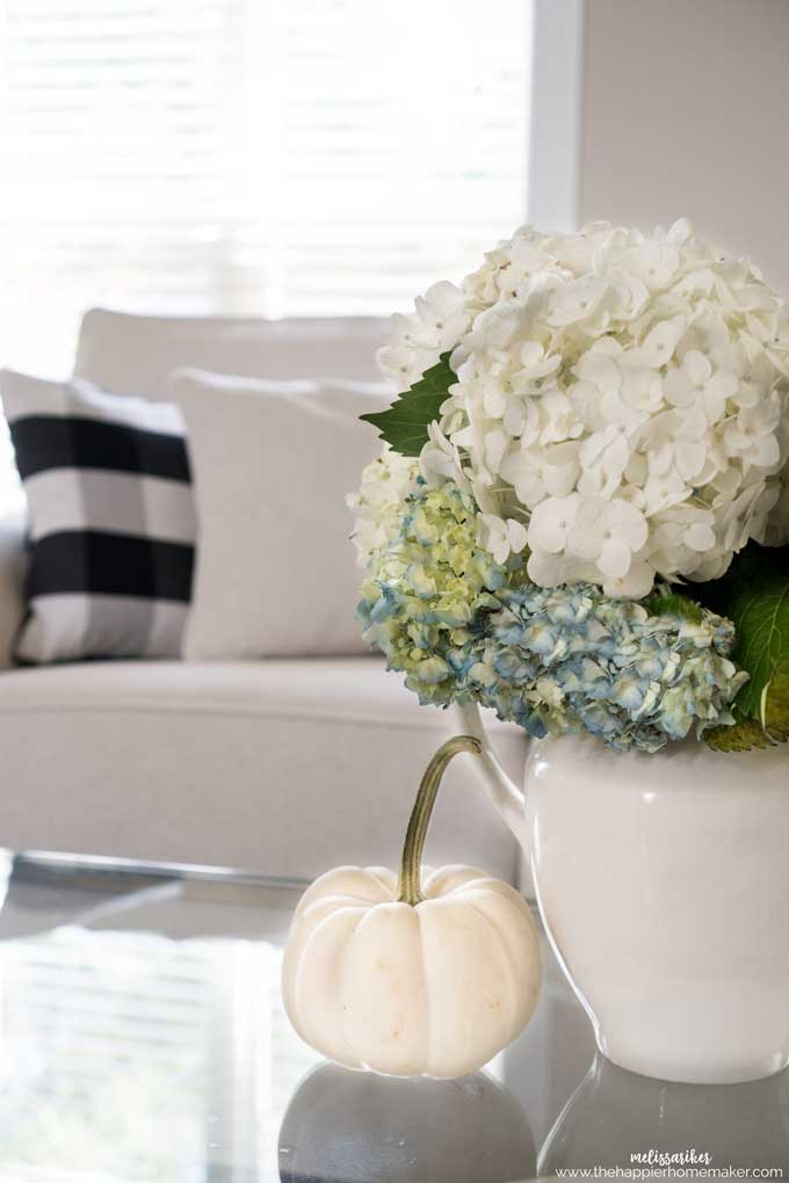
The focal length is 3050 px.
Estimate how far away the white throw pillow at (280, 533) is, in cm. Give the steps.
Edges: (280, 383), (280, 658)
Real size ≈ 23.3 cm
Apparent size = 658 - 383 = 275 px
Distance from the camera = focal length * real size / apparent size = 3050 * 23.3 / 275 = 258.4 cm
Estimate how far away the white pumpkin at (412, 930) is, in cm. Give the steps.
Edges: (454, 737), (454, 1079)
Real size ≈ 13.4 cm
Apparent size = 1079 - 737 = 342 px
Distance from the camera = focal length * real size / apparent size = 3050 * 13.4 / 342 = 119.5 cm
